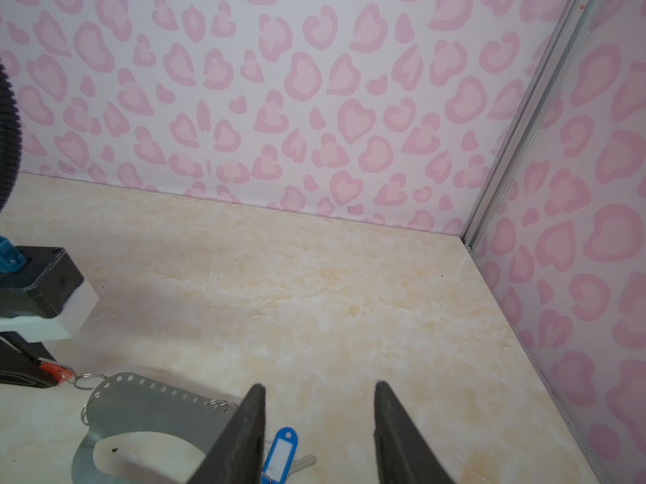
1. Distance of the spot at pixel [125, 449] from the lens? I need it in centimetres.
23.9 centimetres
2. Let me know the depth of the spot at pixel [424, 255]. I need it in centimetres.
52.7 centimetres
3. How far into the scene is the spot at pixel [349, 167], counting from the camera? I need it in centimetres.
57.3 centimetres
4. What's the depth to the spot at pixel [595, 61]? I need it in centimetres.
39.4 centimetres
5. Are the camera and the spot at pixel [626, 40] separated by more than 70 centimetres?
no
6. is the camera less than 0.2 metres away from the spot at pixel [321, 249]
no
